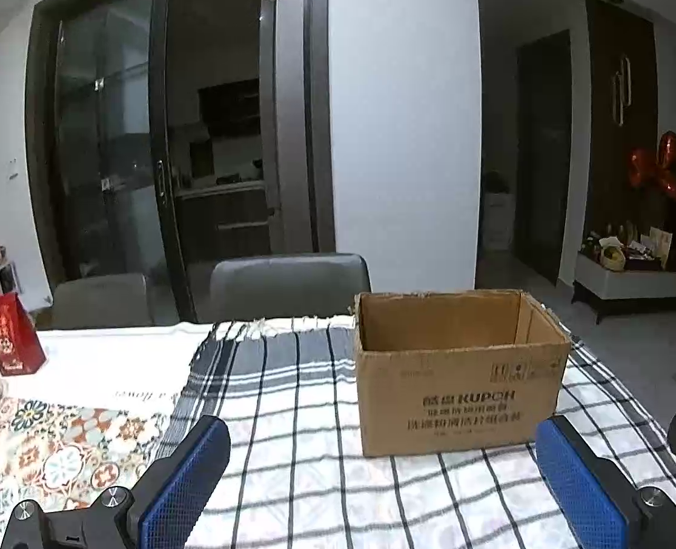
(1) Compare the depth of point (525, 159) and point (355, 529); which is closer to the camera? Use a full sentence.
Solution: Depth-wise, of point (525, 159) and point (355, 529), the nearer is point (355, 529).
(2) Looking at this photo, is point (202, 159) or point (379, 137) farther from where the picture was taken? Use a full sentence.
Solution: Depth comparison of point (202, 159) and point (379, 137): the farther is point (202, 159).
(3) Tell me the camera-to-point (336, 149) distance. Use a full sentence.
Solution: Point (336, 149) lies at roughly 138 centimeters from the camera.
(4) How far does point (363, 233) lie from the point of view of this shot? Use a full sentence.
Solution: In this image, the depth of point (363, 233) is roughly 149 centimeters.
